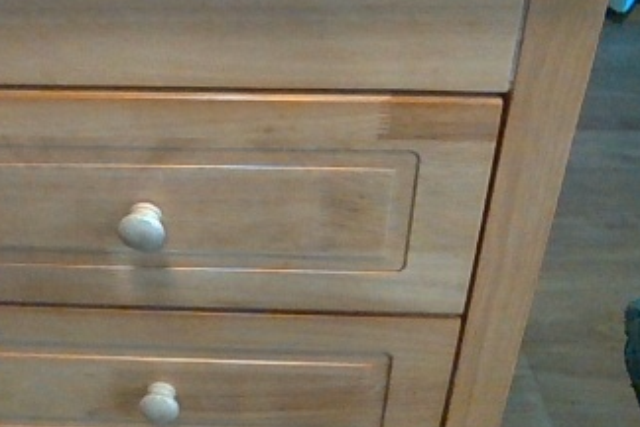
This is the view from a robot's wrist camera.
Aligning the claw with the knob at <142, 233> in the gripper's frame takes 5.3 cm to the left and 18.1 cm down.
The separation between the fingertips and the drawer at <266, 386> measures 43.5 cm.
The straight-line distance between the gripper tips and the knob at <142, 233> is 32.4 cm.
